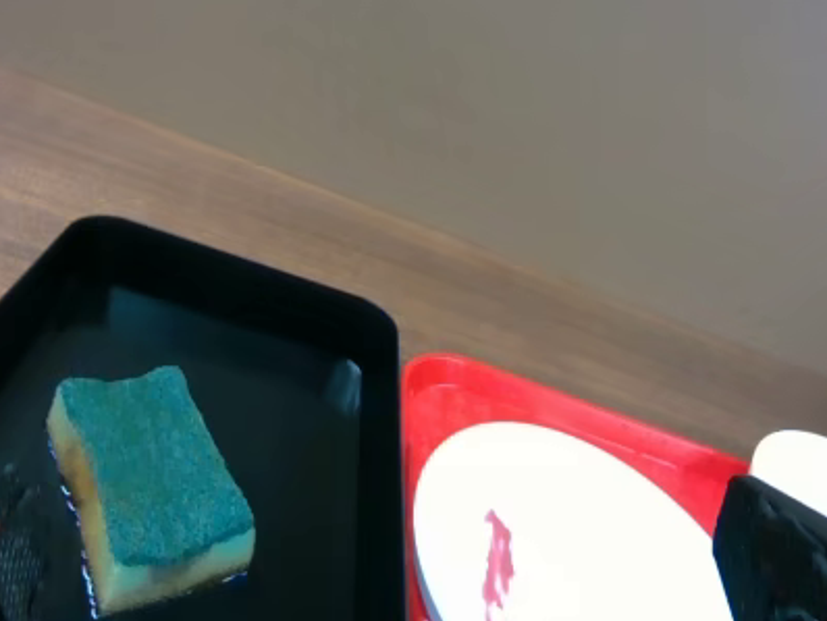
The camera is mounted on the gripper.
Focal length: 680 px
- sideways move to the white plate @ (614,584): 0.117 metres to the right
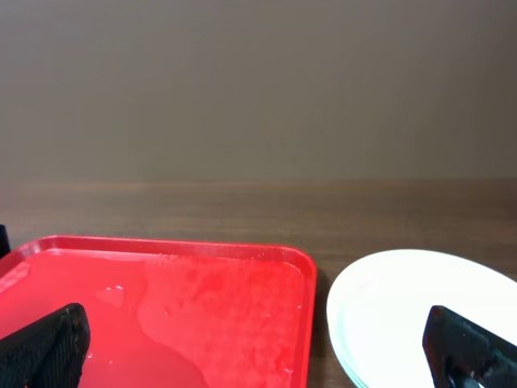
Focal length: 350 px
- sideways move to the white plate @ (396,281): 0.138 metres to the right
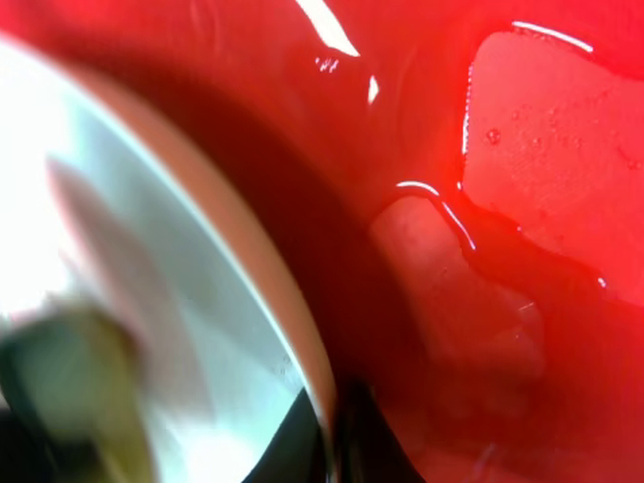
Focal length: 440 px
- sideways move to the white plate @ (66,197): 0.076 metres to the left
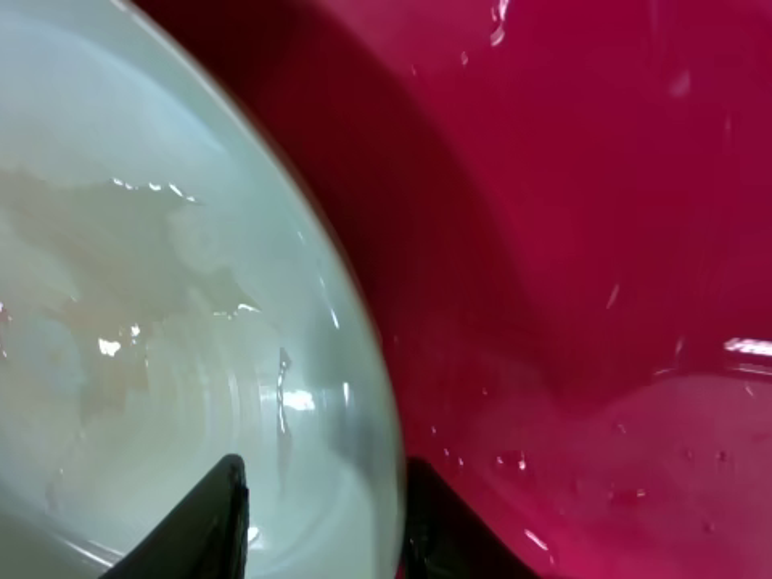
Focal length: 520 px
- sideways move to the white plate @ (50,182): 0.056 metres to the left
